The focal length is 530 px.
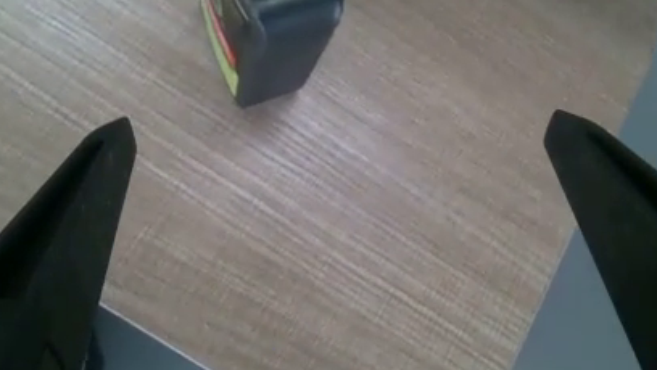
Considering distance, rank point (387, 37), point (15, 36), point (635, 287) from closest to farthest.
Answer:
point (635, 287)
point (15, 36)
point (387, 37)

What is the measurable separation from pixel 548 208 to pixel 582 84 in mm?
78

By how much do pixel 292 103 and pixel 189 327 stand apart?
0.12 meters

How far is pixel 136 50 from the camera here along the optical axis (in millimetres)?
254

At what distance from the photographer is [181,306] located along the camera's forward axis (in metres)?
0.25

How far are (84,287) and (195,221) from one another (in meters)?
0.16

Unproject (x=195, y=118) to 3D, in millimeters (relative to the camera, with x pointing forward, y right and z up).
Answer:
(257, -66, 34)

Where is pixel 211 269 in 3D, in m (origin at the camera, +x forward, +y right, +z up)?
(0.251, -0.056, -0.040)

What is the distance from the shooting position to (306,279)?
0.859ft

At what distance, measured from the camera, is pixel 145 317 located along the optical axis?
0.24 metres

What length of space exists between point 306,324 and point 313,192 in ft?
0.21

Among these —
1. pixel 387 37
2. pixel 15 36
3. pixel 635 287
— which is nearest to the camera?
pixel 635 287

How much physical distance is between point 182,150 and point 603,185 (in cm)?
19.8

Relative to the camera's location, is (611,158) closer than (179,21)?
Yes

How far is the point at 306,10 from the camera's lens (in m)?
0.16

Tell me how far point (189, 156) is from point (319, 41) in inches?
4.09

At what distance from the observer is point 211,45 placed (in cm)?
26.3

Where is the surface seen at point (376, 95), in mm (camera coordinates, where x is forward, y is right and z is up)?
(281, 25, 48)

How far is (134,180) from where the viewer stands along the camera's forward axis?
247 mm

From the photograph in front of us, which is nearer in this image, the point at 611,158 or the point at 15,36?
the point at 611,158

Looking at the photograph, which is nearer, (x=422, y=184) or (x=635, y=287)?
(x=635, y=287)

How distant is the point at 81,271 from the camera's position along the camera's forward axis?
0.09m

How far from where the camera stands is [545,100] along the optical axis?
1.001 ft
